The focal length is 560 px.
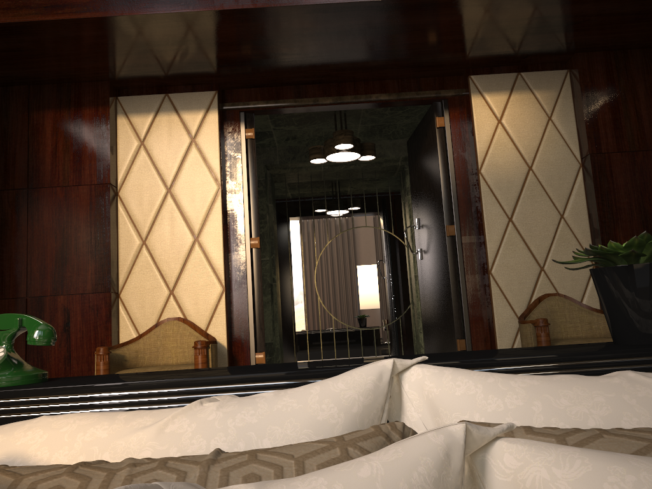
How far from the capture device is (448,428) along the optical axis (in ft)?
1.22

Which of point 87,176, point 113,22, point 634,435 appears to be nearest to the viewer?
point 634,435

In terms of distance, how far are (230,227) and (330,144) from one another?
1139 millimetres

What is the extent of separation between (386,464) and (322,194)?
492 centimetres

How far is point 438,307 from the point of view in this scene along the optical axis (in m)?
3.64

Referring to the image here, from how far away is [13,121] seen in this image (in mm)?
3209

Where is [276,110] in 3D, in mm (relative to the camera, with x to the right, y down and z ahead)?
(-305, -828, 3488)

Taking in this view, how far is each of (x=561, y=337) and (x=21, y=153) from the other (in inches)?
124

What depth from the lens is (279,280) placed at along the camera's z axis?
201 inches

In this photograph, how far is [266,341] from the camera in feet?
15.4

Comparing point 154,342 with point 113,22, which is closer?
point 113,22

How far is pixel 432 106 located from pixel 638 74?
1178 millimetres

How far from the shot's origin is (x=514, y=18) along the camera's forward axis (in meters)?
2.86

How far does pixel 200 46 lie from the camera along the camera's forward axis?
9.63ft

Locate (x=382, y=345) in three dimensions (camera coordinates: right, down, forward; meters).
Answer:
(0.50, 0.90, 5.02)

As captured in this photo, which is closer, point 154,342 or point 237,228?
point 154,342

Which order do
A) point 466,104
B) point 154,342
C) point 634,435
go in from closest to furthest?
point 634,435 → point 154,342 → point 466,104

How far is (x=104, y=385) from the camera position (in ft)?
3.03

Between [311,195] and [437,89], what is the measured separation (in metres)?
1.98

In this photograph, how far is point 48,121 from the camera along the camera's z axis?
10.5 feet

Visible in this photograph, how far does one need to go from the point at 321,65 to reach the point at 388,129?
1.54 m

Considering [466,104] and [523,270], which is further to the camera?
[466,104]

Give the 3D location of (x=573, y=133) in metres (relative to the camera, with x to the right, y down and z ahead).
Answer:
(1.44, -0.65, 3.30)
